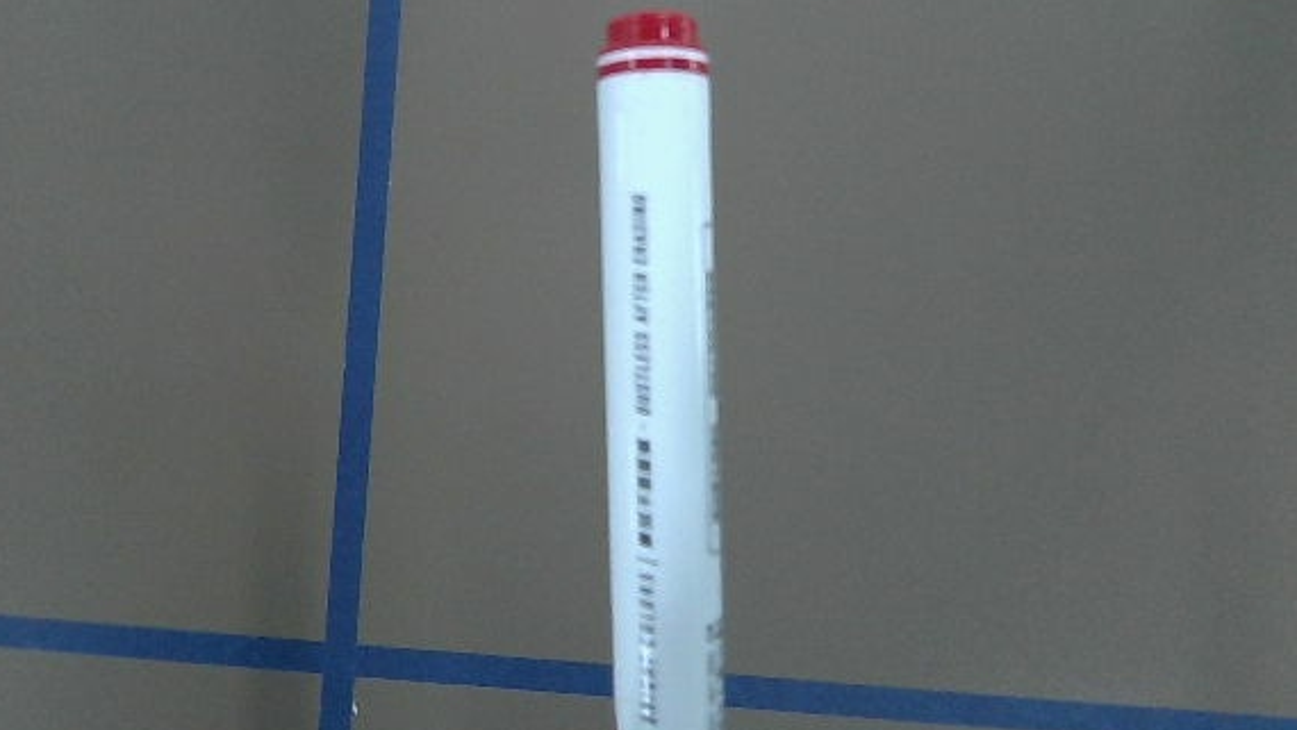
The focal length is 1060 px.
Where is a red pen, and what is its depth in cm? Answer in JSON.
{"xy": [654, 371], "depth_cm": 12.6}
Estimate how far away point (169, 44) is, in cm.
33.7
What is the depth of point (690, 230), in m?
0.13
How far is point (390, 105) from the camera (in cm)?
33.4
